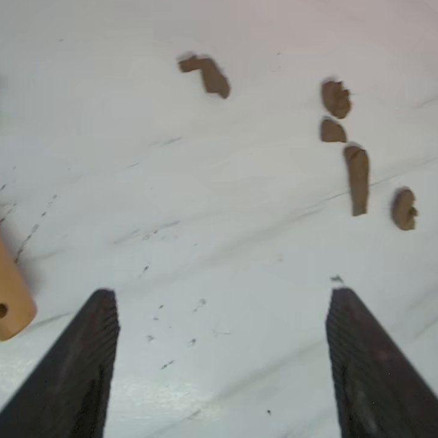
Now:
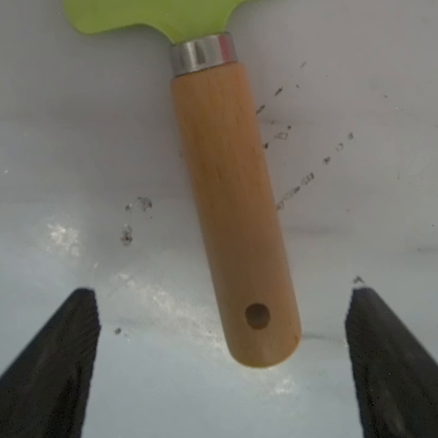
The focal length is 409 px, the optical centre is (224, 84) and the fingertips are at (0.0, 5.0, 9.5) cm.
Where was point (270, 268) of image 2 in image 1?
[4, 284]
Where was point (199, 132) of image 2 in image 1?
out of view
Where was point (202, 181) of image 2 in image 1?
out of view
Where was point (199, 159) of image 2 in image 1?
out of view
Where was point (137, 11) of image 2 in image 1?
out of view
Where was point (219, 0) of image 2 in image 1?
out of view
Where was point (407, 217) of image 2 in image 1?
[103, 227]
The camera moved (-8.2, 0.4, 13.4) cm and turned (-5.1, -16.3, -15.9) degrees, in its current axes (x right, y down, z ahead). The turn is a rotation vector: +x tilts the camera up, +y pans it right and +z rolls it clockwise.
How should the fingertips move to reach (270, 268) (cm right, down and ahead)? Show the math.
Match in image 1: (4, 284)
Lens distortion: small
Without the rotation = (4, 284) rotated by (5.1, 16.3, 15.9) degrees = (107, 179)
Disparity in x = 107 - 270 = -163 px
Pixels from centre = 107 - 224 = -117 px
Depth = (focal length * move right - pixels from centre * move ahead) / disparity = (409 * (-8.2) - (-117) * 13.4) / (-163) = (-3353.8 - (-1567.8)) / (-163) = -1786 / (-163) = 11.0 cm
Right of the camera ≈ 1.2 cm
Down from the camera ≈ 4.6 cm
From the fingertips = (right, down, depth) - fingertips = (1.2, 4.6, 11.0) - (0.0, 5.0, 9.5) = (1.2, -0.4, 1.5) cm
Between the fingers? maybe
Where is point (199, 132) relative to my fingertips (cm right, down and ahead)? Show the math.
Match in image 1: out of view, so can't triangulate
Depth ≈ 10.7 cm
Right of the camera = (x - centre x) * depth / focal length = (199 - 224) * 10.7 / 409 = -0.7 cm
Down from the camera = (y - centre y) * depth / focal length = (132 - 84) * 10.7 / 409 = 1.3 cm
From the fingertips = (right, down, depth) - fingertips = (-0.7, 1.3, 10.7) - (0.0, 5.0, 9.5) = (-0.7, -3.7, 1.2) cm
Between the fingers? no
